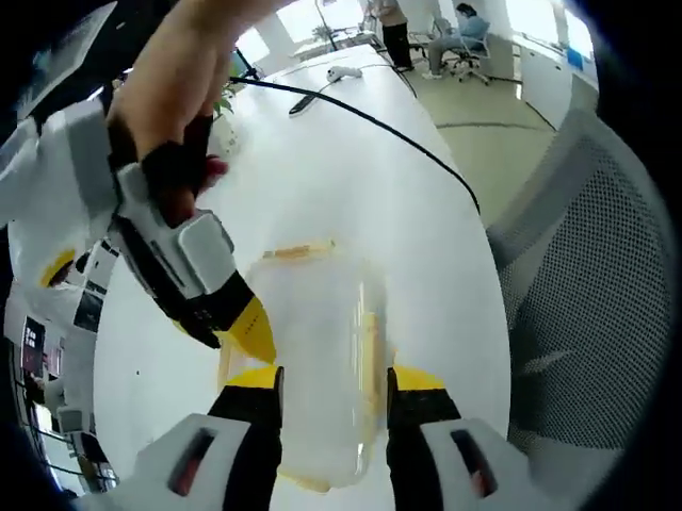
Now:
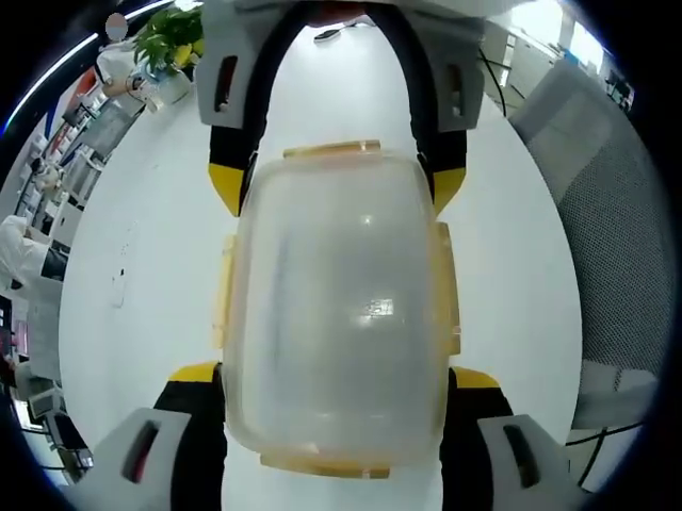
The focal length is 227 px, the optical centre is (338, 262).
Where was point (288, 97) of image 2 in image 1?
[237, 231]
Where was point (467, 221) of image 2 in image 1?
[351, 424]
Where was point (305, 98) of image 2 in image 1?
[247, 236]
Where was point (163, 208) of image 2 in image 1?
[159, 334]
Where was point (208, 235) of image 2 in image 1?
[185, 378]
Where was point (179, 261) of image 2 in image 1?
[172, 387]
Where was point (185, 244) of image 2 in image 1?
[174, 376]
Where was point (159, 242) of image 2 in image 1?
[159, 364]
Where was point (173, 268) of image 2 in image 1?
[169, 390]
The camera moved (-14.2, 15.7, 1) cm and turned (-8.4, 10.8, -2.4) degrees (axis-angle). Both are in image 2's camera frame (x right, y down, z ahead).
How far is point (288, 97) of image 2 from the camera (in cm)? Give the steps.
Same point in image 1: (237, 231)
Lens distortion: too large to triangulate
Depth by eye ~ 28.3 cm
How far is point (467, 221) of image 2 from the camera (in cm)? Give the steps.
Same point in image 1: (351, 424)
Lens distortion: too large to triangulate
Depth by eye ~ 17.5 cm
